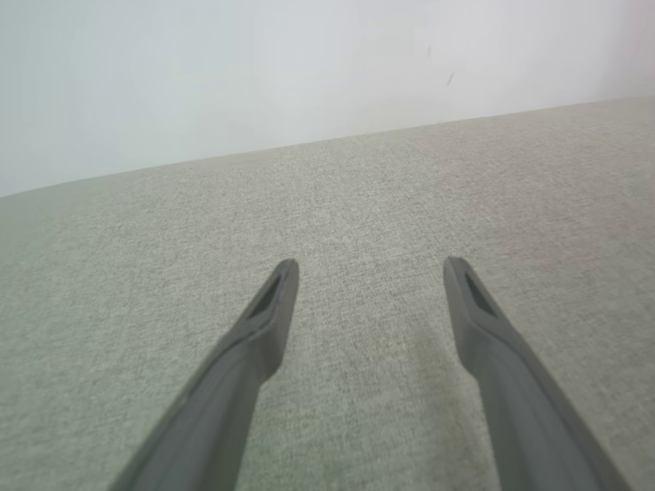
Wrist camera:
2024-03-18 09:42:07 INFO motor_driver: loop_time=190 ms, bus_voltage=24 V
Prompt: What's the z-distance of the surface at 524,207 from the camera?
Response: 182 millimeters.

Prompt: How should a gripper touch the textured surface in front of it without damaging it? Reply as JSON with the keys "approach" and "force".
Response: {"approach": "come in slowly with the fingertips and avoid dragging them across the surface", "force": "light"}

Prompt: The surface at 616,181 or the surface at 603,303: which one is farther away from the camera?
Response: The surface at 616,181.

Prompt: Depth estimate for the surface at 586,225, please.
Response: 164 millimeters.

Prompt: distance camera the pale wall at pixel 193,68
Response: 434 millimeters.

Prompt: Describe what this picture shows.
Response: Two gripper fingers reach out over a plain, finely textured surface with a pale, upright background behind it.

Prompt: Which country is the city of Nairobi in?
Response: Nairobi is in Kenya.

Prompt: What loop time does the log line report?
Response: 190 ms

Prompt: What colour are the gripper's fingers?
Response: Dark grey

